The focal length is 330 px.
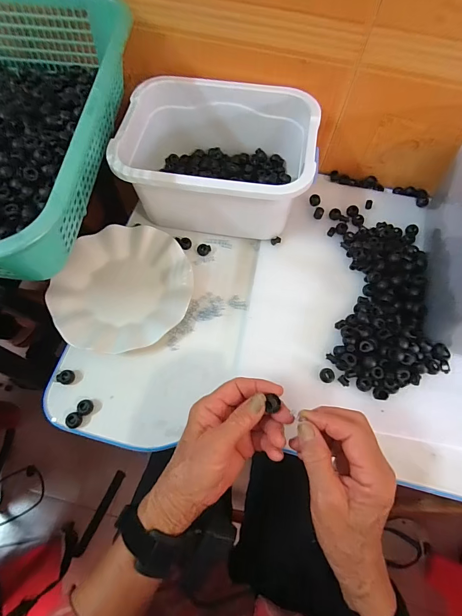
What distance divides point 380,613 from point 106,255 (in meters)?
0.477

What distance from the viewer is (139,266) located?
0.466m

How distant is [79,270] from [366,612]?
47.0 cm

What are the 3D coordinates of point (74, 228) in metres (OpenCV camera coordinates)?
(-0.165, -0.084, 0.343)

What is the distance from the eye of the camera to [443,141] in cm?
46.5

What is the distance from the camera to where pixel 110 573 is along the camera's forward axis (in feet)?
0.926

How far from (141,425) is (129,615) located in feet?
0.539

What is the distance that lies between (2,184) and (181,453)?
1.109 ft

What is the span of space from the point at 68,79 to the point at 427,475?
0.687 metres

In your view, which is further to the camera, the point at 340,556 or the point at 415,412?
the point at 415,412

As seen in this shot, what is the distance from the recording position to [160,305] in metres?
0.443

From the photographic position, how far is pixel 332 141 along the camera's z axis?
0.502m

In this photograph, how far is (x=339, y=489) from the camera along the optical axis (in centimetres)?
26.0

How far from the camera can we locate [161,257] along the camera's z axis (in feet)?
1.518

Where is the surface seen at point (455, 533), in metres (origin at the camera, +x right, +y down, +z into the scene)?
(0.610, 0.613, 0.888)

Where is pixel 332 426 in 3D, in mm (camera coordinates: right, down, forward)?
(87, 102, 281)

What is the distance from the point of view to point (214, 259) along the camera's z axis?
0.478 m

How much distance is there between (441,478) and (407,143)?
1.481ft

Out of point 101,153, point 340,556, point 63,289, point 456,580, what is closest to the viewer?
point 340,556

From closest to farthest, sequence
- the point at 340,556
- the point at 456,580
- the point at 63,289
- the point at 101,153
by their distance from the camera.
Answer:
1. the point at 340,556
2. the point at 101,153
3. the point at 63,289
4. the point at 456,580

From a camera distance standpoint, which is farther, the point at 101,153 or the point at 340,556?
the point at 101,153

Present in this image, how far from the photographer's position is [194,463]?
0.933 ft

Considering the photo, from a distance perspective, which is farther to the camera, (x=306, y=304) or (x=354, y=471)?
(x=306, y=304)
